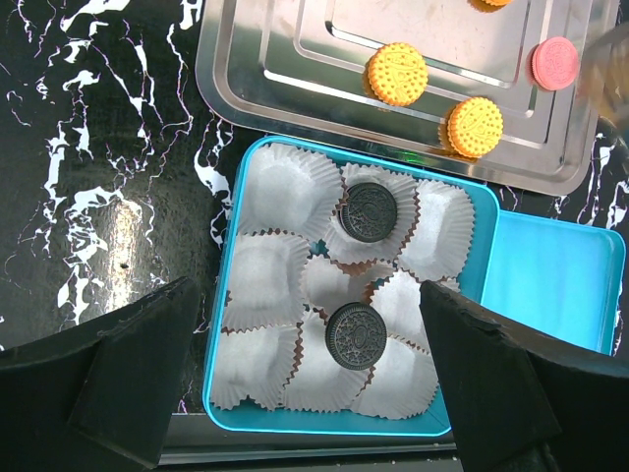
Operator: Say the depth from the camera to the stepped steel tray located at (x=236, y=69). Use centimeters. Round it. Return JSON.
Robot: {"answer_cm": 27}
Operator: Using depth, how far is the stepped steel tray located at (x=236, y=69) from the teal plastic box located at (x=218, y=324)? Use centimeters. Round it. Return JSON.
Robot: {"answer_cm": 18}
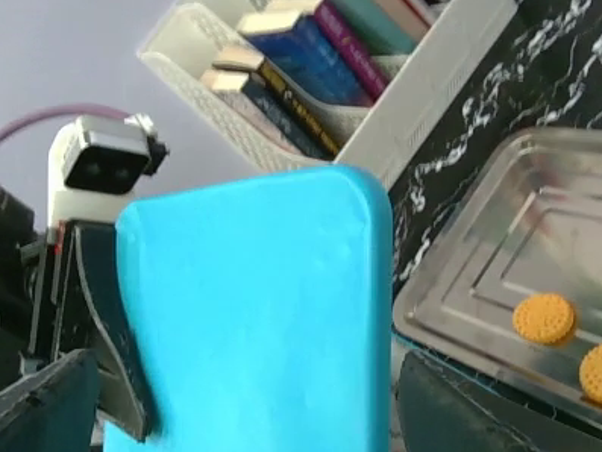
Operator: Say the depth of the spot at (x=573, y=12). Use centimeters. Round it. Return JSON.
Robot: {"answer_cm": 74}
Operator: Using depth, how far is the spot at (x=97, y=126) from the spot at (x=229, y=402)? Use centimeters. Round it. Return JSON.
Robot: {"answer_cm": 17}
